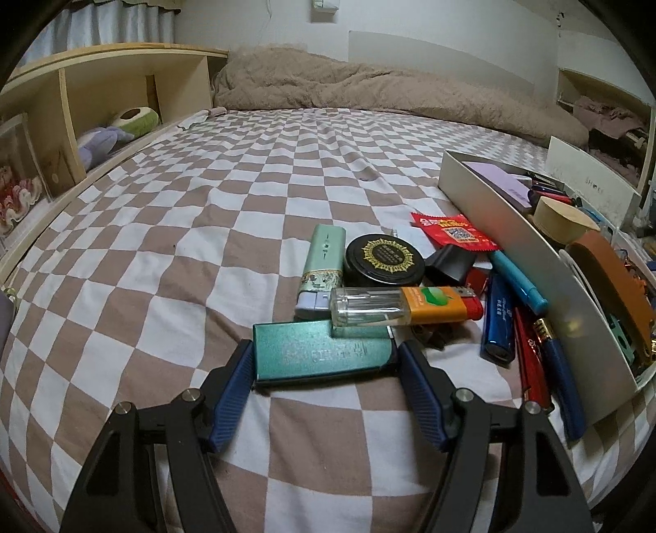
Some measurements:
How long does the dark green rectangular case at 292,352 measure from end to end?
=> 2.4 inches.
Looking at this photo, what's the depth of the checkered brown-and-white bed sheet at 144,283?
=> 5.3 inches.
Estimate the true distance between the dark green rectangular case at 292,352 and the box at 490,211.
=> 7.8 inches.
I need to know which is nearer the camera, the dark green rectangular case at 292,352 or the red packet at 445,230.
=> The dark green rectangular case.
